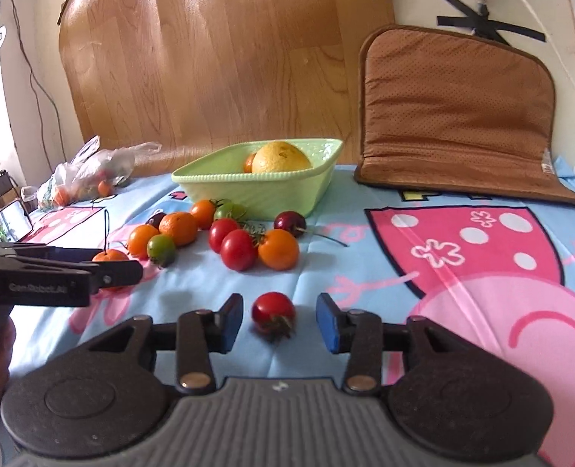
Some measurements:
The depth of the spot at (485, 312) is 139 millimeters.
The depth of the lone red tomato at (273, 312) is 147 millimeters.
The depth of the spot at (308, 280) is 193 millimeters.
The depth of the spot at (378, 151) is 422 millimeters.
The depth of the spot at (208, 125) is 495 millimeters.
